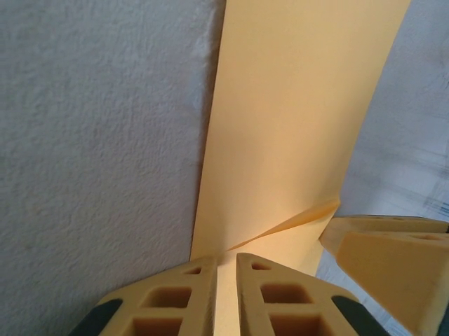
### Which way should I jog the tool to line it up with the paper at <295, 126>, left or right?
Right.

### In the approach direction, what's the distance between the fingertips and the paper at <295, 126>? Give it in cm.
Roughly 2.5 cm.

